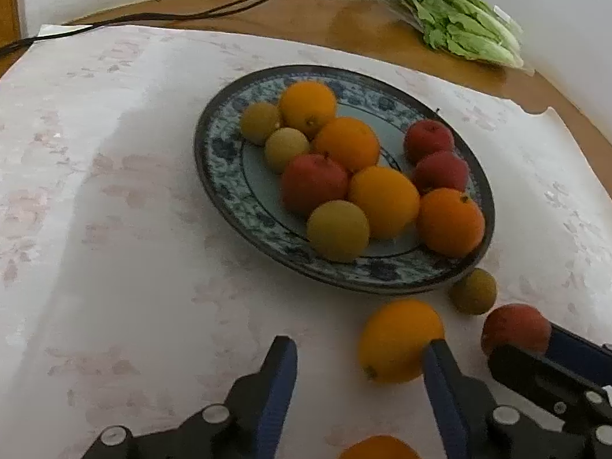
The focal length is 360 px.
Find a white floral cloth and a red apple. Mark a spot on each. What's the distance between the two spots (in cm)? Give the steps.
White floral cloth: at (84, 292), depth ≈ 11.6 cm
Red apple: at (312, 180), depth ≈ 15.1 cm
Gap in the image plane ≈ 10.6 cm
Depth gap = 15.1 - 11.6 = 3.5 cm
Distance = √(gap in the image plane² + depth gap²) = √(10.6² + 3.5²) = 11.2 cm
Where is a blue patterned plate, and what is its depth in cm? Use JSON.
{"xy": [242, 185], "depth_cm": 16.4}
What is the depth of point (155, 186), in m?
0.154
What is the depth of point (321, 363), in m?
0.140
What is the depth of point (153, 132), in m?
0.171
